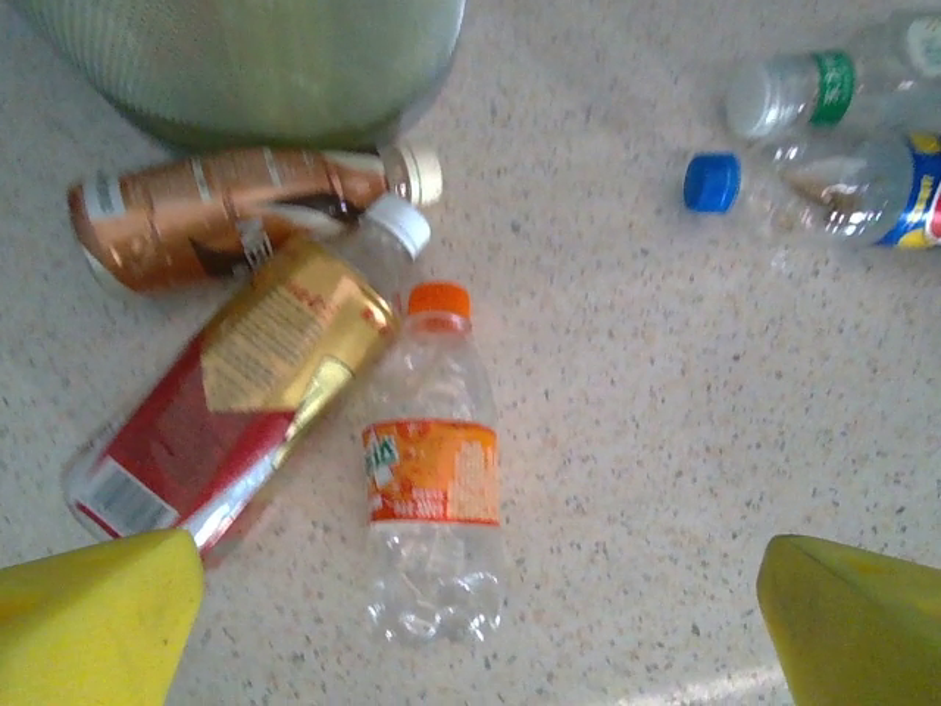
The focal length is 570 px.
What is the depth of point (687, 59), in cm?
34.3
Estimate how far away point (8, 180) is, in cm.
30.3
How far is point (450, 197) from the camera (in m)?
0.31
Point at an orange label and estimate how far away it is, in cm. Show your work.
Position in the image: (430, 466)
Edge pixels: (366, 472), (496, 472)
Span in the image = 496 - 366 = 130 px
Actual span ~ 5.3 cm
Depth = focal length * actual span / span in the image = 570 * 5.3 / 130 = 23.2 cm
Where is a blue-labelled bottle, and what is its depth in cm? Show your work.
Position in the image: (850, 187)
Edge pixels: (811, 233), (814, 133)
Span in the image = sqrt((814 - 811)**2 + (233 - 133)**2) = 100 px
Actual span ~ 5.3 cm
Depth = focal length * actual span / span in the image = 570 * 5.3 / 100 = 30.2 cm
